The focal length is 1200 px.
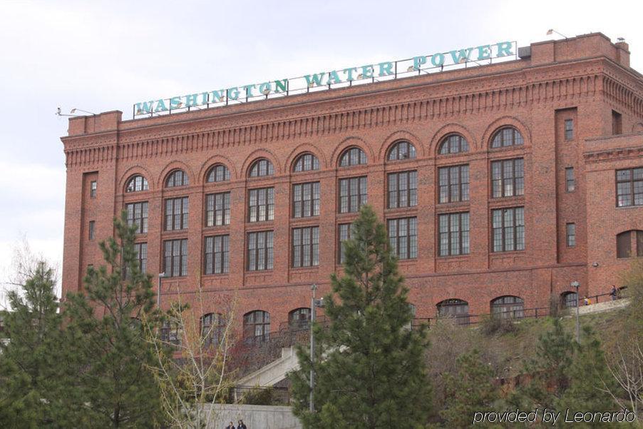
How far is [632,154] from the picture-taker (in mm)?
68186

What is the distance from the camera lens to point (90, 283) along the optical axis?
160ft

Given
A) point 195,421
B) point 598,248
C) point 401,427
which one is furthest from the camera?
point 598,248

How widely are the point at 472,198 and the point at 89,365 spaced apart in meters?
33.5

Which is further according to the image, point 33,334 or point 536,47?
point 536,47

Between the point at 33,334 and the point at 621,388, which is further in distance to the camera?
the point at 33,334

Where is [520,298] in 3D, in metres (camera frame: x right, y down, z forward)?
(12.02, 5.07, 72.63)

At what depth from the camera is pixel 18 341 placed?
2092 inches

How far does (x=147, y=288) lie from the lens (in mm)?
48282

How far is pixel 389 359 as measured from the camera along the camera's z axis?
41939 mm

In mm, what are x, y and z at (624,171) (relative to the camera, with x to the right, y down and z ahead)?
(17337, -2445, 68812)

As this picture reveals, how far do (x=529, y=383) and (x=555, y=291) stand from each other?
96.2 feet

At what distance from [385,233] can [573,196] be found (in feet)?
98.1

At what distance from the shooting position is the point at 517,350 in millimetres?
63346

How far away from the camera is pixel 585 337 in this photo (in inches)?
1650

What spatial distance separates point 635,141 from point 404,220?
1646cm

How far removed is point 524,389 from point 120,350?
50.9 feet

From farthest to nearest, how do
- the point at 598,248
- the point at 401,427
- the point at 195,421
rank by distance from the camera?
the point at 598,248, the point at 195,421, the point at 401,427

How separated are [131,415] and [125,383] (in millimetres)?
1368

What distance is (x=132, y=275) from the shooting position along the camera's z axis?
48.3 m

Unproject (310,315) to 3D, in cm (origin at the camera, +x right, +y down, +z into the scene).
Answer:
(-73, 663, 7938)

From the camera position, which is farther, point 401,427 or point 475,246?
point 475,246

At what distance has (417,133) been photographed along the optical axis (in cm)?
7775
